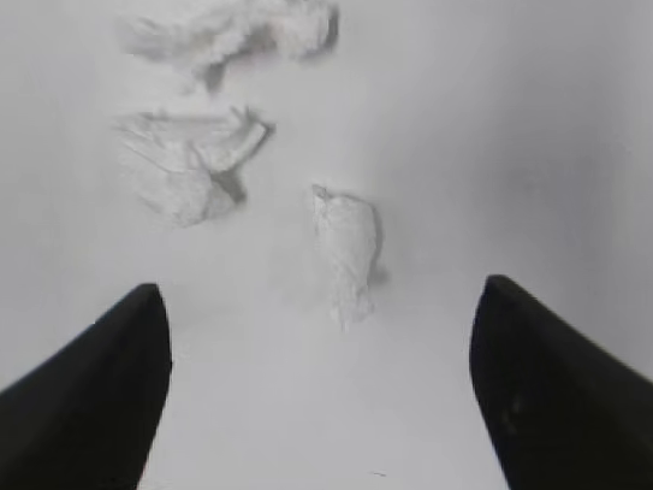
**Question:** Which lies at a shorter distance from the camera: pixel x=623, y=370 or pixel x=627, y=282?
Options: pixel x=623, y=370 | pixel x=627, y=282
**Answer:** pixel x=623, y=370

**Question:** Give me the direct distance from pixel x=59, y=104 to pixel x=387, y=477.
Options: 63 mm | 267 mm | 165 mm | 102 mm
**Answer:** 267 mm

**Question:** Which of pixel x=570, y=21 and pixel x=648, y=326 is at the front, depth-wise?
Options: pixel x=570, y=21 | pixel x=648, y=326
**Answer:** pixel x=570, y=21

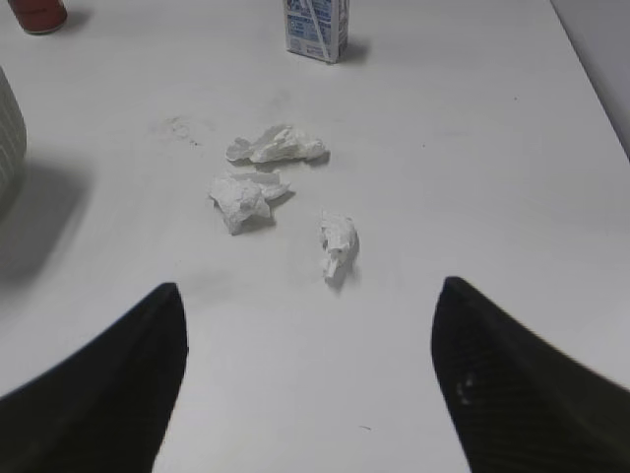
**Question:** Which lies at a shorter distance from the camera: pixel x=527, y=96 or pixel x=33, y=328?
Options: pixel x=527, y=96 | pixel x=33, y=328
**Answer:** pixel x=33, y=328

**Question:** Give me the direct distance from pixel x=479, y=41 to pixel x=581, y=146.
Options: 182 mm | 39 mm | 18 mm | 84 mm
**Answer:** 182 mm

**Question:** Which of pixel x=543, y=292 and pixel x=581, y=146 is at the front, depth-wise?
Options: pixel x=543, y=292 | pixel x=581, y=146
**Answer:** pixel x=543, y=292

